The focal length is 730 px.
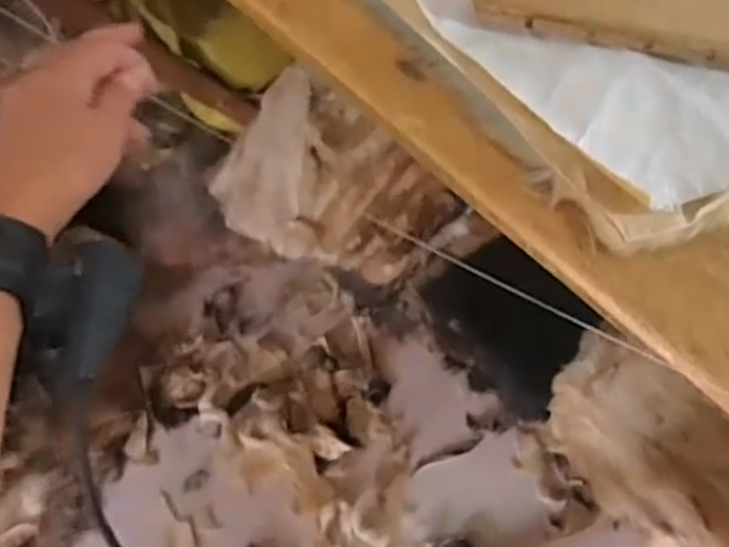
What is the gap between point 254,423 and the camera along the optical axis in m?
1.234

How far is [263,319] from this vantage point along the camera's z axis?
4.306 feet

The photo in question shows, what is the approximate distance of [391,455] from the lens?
3.923 feet

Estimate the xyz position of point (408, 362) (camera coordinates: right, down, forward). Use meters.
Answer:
(0.080, 0.146, 1.243)

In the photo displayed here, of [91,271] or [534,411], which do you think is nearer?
[534,411]

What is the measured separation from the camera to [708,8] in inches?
14.20

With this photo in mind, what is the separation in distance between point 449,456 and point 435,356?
0.531 ft

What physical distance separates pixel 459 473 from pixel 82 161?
0.898 metres

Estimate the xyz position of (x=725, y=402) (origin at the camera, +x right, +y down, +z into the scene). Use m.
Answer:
(0.169, 0.061, 0.322)

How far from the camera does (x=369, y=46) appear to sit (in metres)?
0.409

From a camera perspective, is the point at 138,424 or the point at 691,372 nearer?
the point at 691,372

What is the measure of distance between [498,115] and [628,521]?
899mm

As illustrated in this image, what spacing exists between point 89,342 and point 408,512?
0.570 metres

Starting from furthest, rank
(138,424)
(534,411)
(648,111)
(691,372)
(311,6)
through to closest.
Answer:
(138,424) > (534,411) > (311,6) > (648,111) > (691,372)

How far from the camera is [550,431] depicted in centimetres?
115.1

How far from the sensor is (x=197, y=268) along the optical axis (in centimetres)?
134.5

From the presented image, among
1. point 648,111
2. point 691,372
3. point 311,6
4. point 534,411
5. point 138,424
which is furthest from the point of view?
point 138,424

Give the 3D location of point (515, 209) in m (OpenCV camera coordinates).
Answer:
(0.078, -0.033, 0.366)

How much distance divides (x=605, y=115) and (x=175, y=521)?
1.045m

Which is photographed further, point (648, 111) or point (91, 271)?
point (91, 271)

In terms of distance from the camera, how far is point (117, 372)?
127.7 centimetres

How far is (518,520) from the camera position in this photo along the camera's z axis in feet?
3.709
